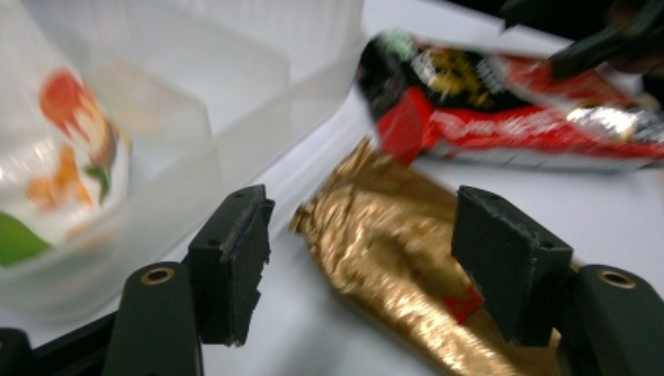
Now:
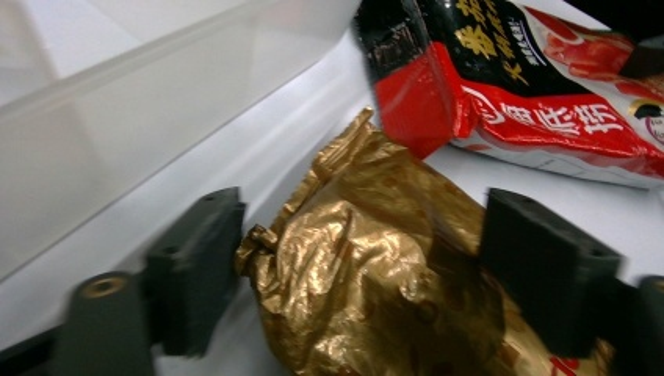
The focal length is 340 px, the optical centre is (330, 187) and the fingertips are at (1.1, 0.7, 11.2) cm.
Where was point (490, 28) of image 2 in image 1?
[460, 70]
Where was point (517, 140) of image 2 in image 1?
[475, 145]
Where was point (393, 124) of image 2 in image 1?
[389, 145]
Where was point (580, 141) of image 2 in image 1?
[530, 139]
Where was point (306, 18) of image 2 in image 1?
[320, 88]
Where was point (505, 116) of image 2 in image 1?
[470, 130]
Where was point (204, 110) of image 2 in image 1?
[267, 149]
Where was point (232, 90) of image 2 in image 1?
[281, 136]
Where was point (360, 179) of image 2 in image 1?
[363, 177]
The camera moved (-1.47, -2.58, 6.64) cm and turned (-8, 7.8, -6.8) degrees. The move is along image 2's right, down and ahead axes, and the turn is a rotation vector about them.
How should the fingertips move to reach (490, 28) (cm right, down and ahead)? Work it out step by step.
Same point in image 1: (460, 70)
Lens distortion: small
Corrected for the turn = (460, 70) rotated by (8, -7.8, 6.8) degrees = (431, 35)
Shift in x = 431 - 490 = -59 px
Pixels from centre = 431 - 330 = 101 px
Depth = (focal length * move right - pixels from centre * move ahead) / shift = (340 * (-1.47) - 101 * 6.64) / (-59) = (-499.8 - 670.64) / (-59) = -1170.44 / (-59) = 19.8 cm
Right of the camera = (x - centre x) * depth / focal length = (490 - 330) * 19.8 / 340 = 9.3 cm
Down from the camera = (y - centre y) * depth / focal length = (28 - 187) * 19.8 / 340 = -9.3 cm
From the fingertips = (right, down, depth) - fingertips = (9.3, -9.3, 19.8) - (1.1, 0.7, 11.2) = (8.2, -10.0, 8.6) cm
Between the fingers? no
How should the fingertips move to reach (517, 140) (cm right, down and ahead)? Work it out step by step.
Same point in image 1: (475, 145)
Lens distortion: small
Corrected for the turn = (475, 145) rotated by (8, -7.8, 6.8) degrees = (432, 114)
Shift in x = 432 - 517 = -85 px
Pixels from centre = 432 - 330 = 102 px
Depth = (focal length * move right - pixels from centre * move ahead) / shift = (340 * (-1.47) - 102 * 6.64) / (-85) = (-499.8 - 677.28) / (-85) = -1177.08 / (-85) = 13.8 cm
Right of the camera = (x - centre x) * depth / focal length = (517 - 330) * 13.8 / 340 = 7.6 cm
Down from the camera = (y - centre y) * depth / focal length = (140 - 187) * 13.8 / 340 = -1.9 cm
From the fingertips = (right, down, depth) - fingertips = (7.6, -1.9, 13.8) - (1.1, 0.7, 11.2) = (6.5, -2.6, 2.6) cm
Between the fingers? no
